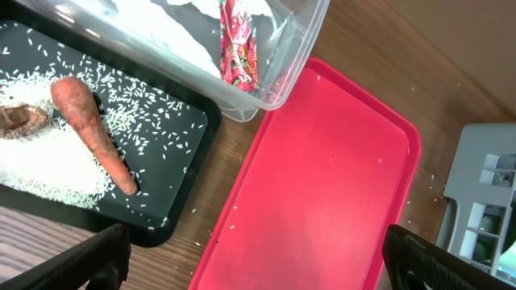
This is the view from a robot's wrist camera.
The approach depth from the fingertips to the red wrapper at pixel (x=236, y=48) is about 30.1 cm.
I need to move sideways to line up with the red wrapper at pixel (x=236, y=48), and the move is 2.9 cm to the left.
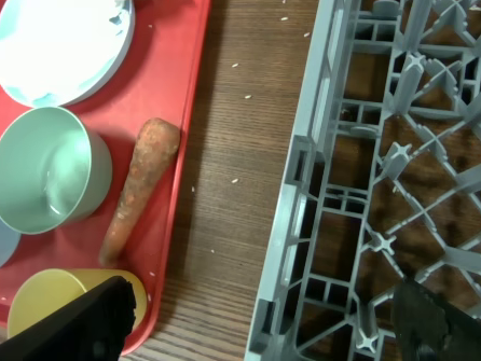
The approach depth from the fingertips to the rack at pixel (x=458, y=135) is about 18.5 cm.
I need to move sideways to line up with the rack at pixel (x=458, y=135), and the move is 15.2 cm to the right.
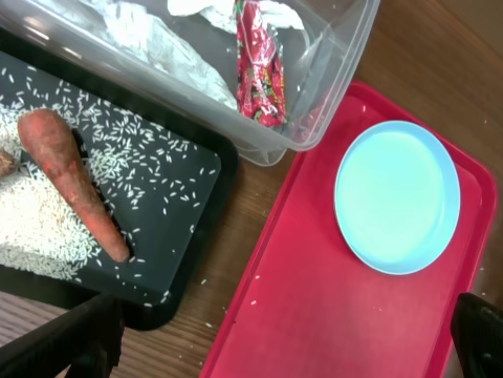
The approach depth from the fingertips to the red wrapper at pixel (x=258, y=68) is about 30.2 cm.
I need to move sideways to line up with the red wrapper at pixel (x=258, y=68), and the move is 3.3 cm to the left.
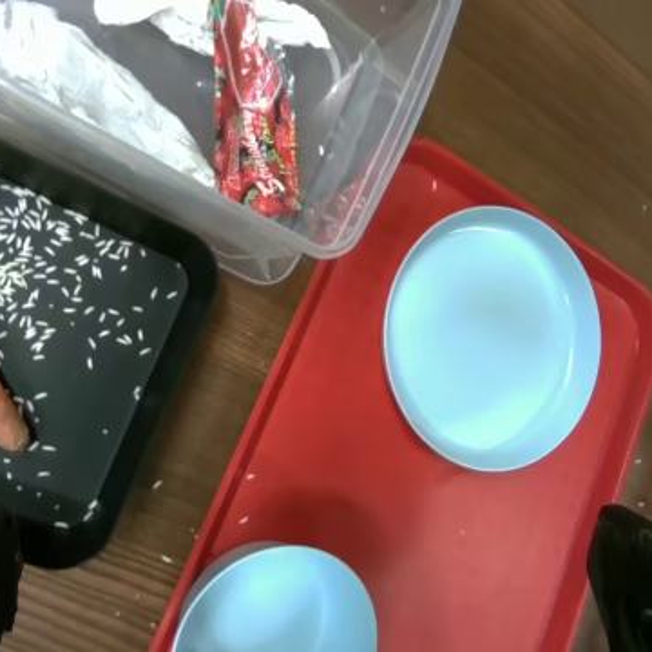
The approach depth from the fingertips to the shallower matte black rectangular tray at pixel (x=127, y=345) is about 23.1 cm.
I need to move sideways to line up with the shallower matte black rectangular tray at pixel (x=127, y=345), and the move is 10.5 cm to the left.
